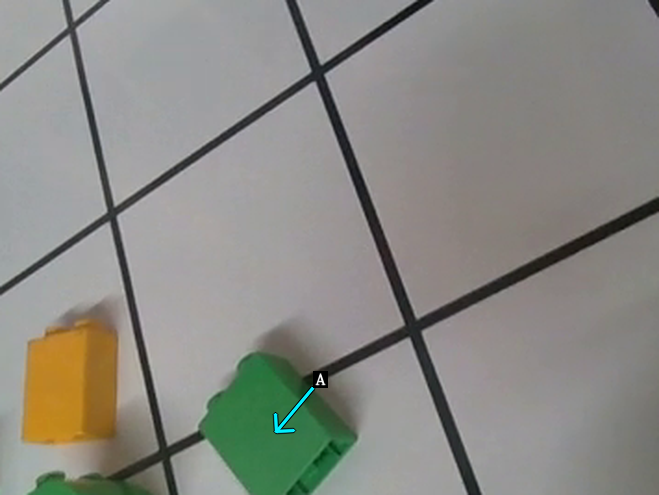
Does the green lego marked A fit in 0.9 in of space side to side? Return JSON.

{"answer": false}

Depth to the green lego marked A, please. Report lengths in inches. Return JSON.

{"answer_in": 8.4}

